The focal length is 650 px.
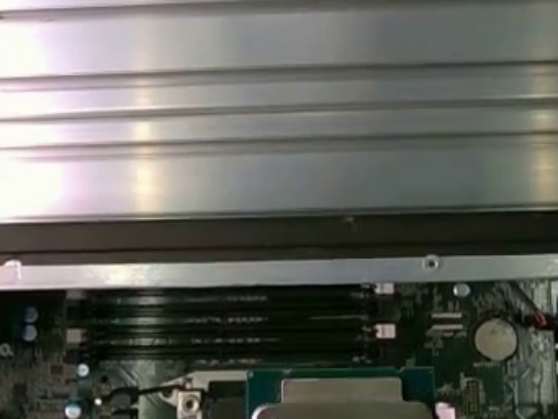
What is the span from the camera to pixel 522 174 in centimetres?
34.8

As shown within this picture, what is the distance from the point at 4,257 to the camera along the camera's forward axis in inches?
7.14

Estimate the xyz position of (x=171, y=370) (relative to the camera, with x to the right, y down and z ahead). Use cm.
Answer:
(-5.3, 7.9, 32.3)

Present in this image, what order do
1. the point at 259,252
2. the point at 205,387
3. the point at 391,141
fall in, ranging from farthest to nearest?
the point at 391,141
the point at 205,387
the point at 259,252

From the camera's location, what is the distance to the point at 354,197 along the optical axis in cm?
35.3

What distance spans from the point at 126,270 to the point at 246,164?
0.602 feet

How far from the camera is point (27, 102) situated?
1.196ft

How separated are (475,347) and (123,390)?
0.567 feet

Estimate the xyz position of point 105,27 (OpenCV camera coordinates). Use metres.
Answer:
(-0.098, -0.103, 0.364)

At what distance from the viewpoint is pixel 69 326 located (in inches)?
12.27

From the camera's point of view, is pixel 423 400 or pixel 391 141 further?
pixel 391 141

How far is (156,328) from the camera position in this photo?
324mm

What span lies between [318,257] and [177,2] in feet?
0.777

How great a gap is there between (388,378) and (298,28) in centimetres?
25.2

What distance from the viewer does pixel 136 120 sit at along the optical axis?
0.361 metres

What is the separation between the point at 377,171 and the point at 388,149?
0.013 metres

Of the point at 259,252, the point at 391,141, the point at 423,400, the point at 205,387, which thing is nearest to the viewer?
the point at 423,400

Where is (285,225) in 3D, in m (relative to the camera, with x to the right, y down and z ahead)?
(0.002, 0.004, 0.178)

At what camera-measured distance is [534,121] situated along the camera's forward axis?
348 millimetres

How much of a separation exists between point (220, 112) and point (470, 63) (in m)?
0.140

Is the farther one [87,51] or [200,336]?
[87,51]

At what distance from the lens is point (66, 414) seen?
0.323 m

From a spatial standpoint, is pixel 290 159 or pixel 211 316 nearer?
pixel 211 316
